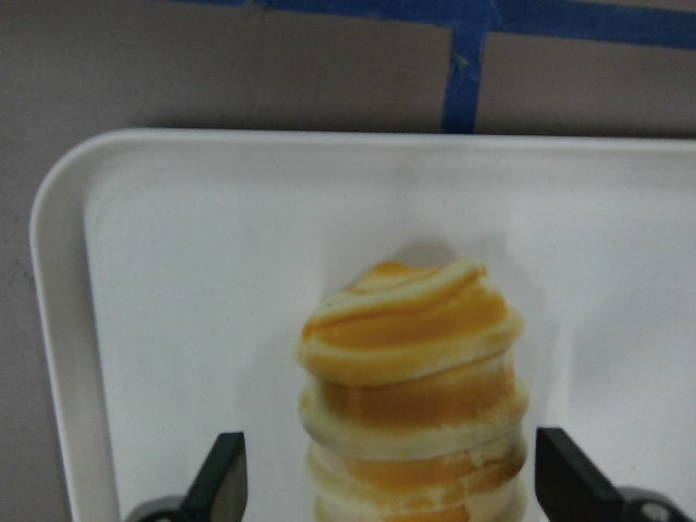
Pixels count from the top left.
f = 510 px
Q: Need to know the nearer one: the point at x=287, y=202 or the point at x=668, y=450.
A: The point at x=287, y=202
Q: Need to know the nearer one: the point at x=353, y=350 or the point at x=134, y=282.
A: The point at x=353, y=350
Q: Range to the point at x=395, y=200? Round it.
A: Approximately 0.15 meters
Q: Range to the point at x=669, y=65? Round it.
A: Approximately 0.15 meters
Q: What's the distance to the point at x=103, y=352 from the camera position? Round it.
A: Approximately 0.17 meters
